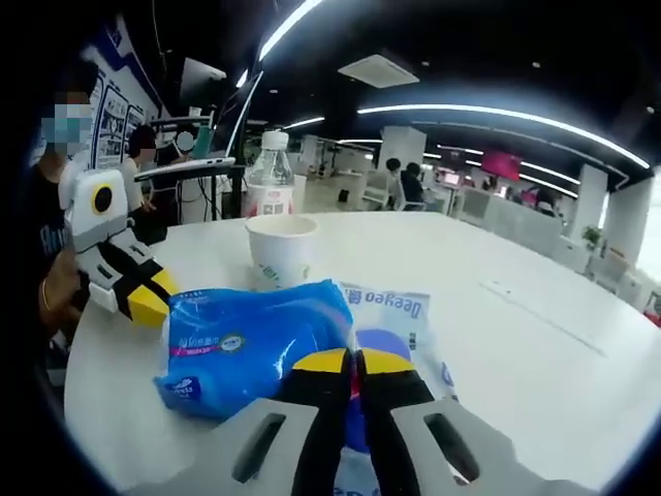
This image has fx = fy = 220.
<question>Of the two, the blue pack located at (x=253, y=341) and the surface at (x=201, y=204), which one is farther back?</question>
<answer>The surface at (x=201, y=204)</answer>
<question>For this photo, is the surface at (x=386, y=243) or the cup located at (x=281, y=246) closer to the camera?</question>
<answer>The cup located at (x=281, y=246)</answer>
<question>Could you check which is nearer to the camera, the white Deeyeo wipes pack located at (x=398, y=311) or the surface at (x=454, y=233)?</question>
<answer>The white Deeyeo wipes pack located at (x=398, y=311)</answer>
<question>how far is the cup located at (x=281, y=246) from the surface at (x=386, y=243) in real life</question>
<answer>~313 mm</answer>
